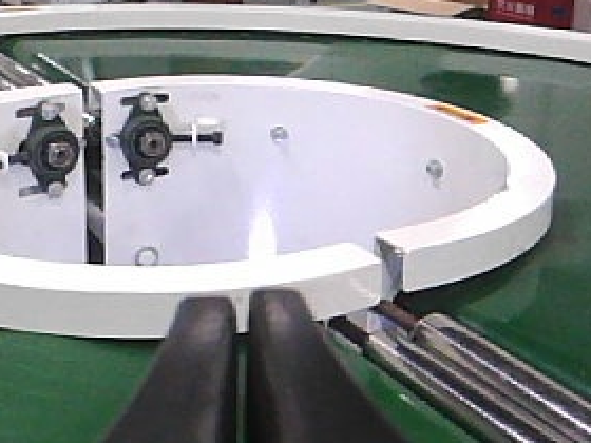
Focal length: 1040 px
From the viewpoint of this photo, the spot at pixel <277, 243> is one hundred nineteen centimetres away.
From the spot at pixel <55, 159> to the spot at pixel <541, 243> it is fifty-one centimetres.
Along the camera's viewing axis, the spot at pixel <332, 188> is one hundred sixteen centimetres out.
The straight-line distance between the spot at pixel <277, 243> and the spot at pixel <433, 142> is twenty-two centimetres.
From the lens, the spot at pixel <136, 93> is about one hundred fifteen centimetres away.
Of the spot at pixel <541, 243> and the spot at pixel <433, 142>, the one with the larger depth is the spot at pixel <433, 142>.
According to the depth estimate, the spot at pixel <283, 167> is one hundred nineteen centimetres from the camera.
